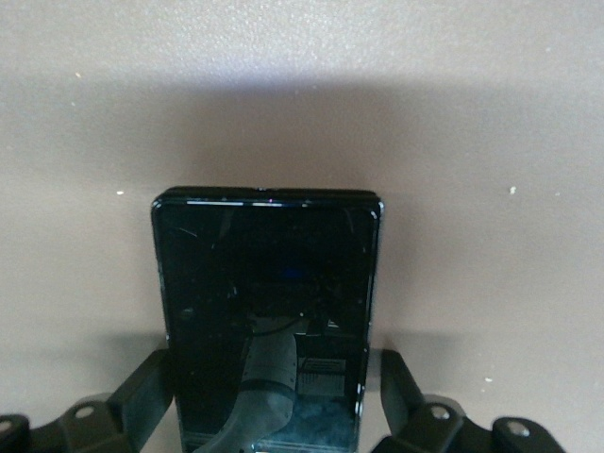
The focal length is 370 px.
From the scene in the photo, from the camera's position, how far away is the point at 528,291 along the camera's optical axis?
13.2 centimetres

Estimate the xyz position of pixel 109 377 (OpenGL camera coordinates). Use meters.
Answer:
(-0.078, -0.060, -0.145)

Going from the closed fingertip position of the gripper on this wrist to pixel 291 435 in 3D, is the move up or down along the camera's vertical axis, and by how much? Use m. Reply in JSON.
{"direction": "down", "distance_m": 0.019}

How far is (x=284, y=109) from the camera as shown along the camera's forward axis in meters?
0.108

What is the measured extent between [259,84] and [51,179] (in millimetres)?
73

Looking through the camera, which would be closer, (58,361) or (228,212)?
(228,212)

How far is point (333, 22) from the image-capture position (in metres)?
0.100

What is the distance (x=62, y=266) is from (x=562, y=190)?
0.171 m

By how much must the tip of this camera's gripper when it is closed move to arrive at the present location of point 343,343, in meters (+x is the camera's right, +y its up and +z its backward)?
(0.024, 0.020, 0.039)

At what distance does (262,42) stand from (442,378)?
0.456 feet

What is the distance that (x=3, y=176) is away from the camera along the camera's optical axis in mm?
115

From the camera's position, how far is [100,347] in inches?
5.51

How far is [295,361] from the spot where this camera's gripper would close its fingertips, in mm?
40

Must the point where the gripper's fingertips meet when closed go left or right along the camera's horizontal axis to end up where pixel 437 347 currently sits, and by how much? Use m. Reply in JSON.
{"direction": "right", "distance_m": 0.062}

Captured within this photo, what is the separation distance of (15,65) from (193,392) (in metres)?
0.119

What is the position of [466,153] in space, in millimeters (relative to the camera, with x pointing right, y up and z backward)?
(51, 23, -113)

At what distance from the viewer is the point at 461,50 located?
0.103 m

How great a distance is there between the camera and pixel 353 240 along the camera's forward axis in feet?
0.368

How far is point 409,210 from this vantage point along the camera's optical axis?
0.120 metres

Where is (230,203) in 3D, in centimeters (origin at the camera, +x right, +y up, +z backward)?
(-2.2, 0.7, -10.9)

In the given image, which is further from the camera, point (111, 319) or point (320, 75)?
point (111, 319)

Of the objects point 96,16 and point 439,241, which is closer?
point 96,16

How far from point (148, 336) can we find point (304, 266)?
0.070 m

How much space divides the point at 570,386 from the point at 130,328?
17.7 cm

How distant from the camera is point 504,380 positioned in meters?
0.147
